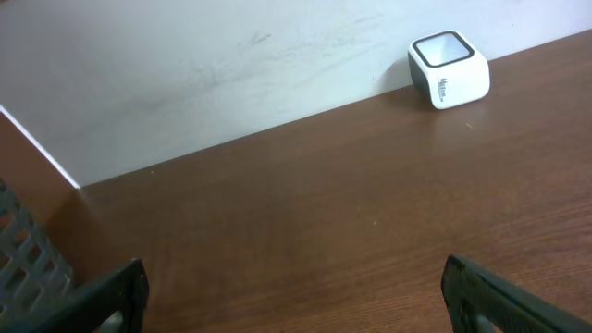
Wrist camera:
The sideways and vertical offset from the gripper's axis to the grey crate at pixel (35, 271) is 27.2 cm left and 16.1 cm down.
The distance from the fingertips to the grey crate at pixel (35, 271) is 35.4 cm.
